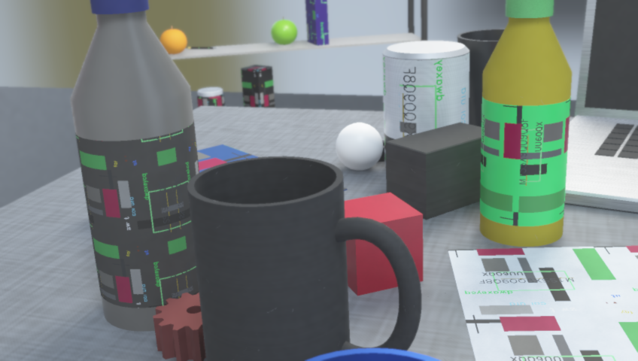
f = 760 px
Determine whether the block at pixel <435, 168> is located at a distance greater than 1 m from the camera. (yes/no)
No.
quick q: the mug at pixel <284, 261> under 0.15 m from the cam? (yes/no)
No.
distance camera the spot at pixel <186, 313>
0.411 m.
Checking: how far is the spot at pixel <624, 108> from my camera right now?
0.772 m.
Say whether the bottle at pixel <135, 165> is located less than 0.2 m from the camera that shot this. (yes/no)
No.
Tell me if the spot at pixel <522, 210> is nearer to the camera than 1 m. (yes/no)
Yes.
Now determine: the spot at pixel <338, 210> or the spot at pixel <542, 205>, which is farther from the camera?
The spot at pixel <542, 205>.
